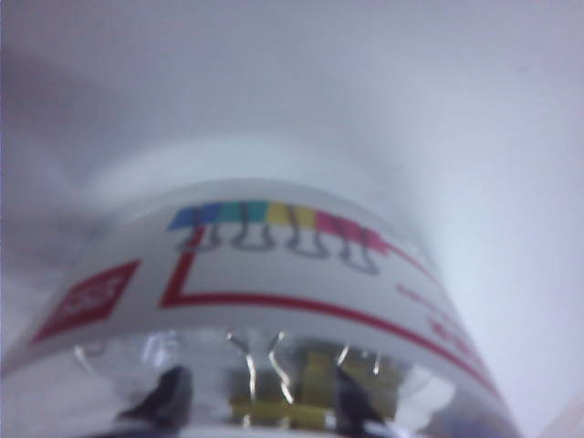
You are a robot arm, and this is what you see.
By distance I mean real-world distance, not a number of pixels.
Between pixel (127, 28) and pixel (501, 129), the distance is 2.9 inches.
In camera coordinates, pixel (501, 76) has a depth of 3.1 inches.
Relative to the camera, pixel (538, 276) sits at a depth of 4.0 inches.
The range from the camera to pixel (389, 26) is 2.9 inches.
The camera depth at pixel (501, 129) is 3.3 inches.
Pixel (127, 28) lies at roughly 2.9 inches from the camera.
